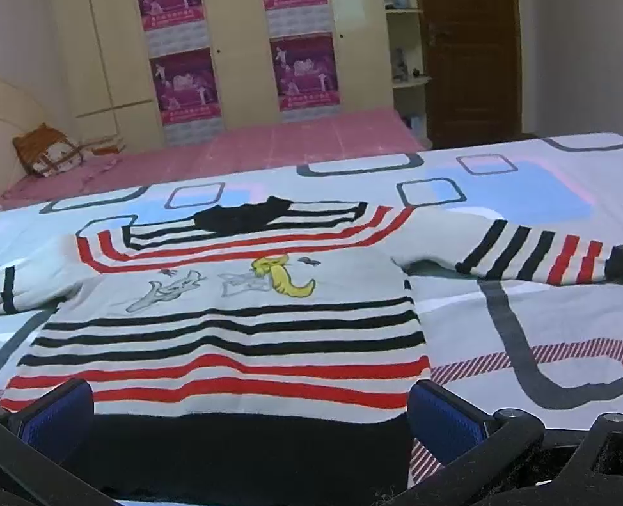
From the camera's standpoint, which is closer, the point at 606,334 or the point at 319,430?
the point at 319,430

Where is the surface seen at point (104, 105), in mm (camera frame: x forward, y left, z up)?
(2728, 1291, 956)

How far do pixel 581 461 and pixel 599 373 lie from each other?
1.230 feet

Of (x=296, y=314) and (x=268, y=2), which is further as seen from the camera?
(x=268, y=2)

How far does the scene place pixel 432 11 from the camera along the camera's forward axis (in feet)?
9.975

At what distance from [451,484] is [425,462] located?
0.895 ft

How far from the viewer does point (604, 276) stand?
0.485 m

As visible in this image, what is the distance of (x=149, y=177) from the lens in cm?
199.1

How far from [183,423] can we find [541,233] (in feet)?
1.675

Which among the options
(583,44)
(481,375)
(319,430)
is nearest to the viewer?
(319,430)

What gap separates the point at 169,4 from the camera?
250.2 centimetres

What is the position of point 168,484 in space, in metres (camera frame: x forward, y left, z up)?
(0.308, 0.101, -0.169)

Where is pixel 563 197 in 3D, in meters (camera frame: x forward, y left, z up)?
(0.698, -0.414, 0.091)

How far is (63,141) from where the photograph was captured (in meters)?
2.194

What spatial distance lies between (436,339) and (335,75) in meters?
2.647

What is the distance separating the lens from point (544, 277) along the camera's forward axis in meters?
0.506

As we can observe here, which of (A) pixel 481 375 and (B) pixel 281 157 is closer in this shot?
(A) pixel 481 375

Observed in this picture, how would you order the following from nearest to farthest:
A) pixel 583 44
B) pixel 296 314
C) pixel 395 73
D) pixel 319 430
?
pixel 319 430 → pixel 296 314 → pixel 583 44 → pixel 395 73

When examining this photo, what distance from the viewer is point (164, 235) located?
71.4 centimetres

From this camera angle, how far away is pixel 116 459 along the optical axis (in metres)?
0.327

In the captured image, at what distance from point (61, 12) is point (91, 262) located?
262.8cm

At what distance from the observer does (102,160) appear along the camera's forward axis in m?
2.307

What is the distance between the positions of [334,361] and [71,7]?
295.9 cm
